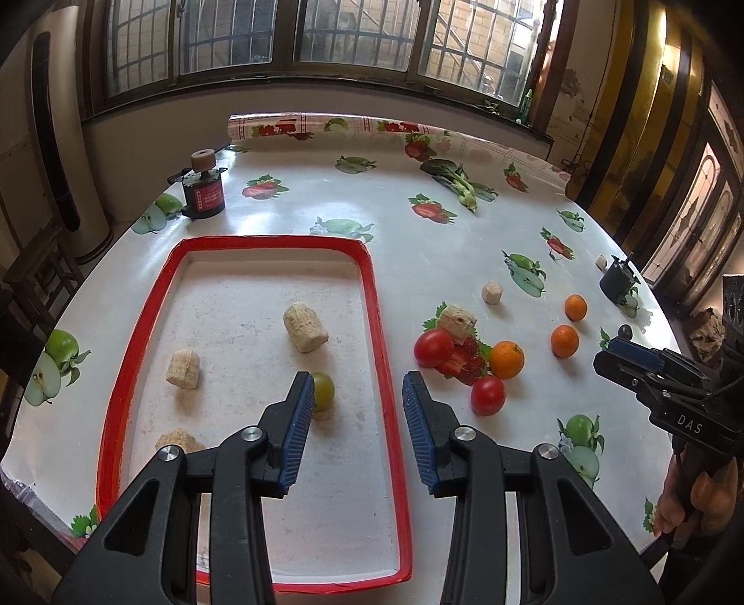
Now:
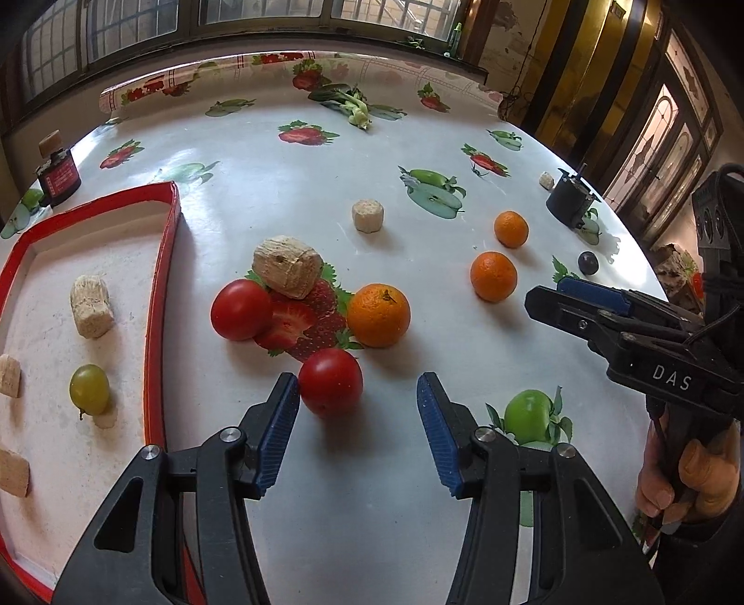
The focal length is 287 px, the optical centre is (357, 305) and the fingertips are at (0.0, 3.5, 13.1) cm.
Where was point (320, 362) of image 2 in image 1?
[488, 382]
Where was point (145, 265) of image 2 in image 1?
[340, 303]
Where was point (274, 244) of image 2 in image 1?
[455, 309]
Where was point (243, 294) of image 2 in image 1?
[438, 339]
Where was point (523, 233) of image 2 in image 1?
[584, 312]
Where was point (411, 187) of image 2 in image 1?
[512, 270]
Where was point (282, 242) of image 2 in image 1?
[460, 309]
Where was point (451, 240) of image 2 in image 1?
[539, 313]
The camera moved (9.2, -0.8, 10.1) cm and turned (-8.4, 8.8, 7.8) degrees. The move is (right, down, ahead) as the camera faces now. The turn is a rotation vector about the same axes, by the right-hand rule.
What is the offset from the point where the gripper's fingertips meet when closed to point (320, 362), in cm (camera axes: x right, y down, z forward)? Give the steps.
Same point in image 1: (488, 382)
Lens distortion: too large to triangulate
Depth by eye ≈ 12.4 cm
Right of the camera = (x - centre x) × depth / focal length = (320 - 357) × 12.4 / 287 = -1.6 cm
Down from the camera = (y - centre y) × depth / focal length = (362 - 305) × 12.4 / 287 = 2.5 cm
Offset = (right, down, depth) - fingertips = (-1.6, 2.5, 12.4) - (0.0, 3.5, 13.1) = (-1.6, -1.0, -0.7) cm
Would the fingertips close on that exact spot? maybe
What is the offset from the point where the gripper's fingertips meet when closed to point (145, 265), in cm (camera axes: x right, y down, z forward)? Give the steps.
Same point in image 1: (340, 303)
Lens distortion: too large to triangulate
Depth by eye ≈ 16.4 cm
Right of the camera ≈ -15.3 cm
Down from the camera ≈ -2.9 cm
Offset = (right, down, depth) - fingertips = (-15.3, -2.9, 16.4) - (0.0, 3.5, 13.1) = (-15.3, -6.4, 3.3) cm
Would the fingertips close on that exact spot? no
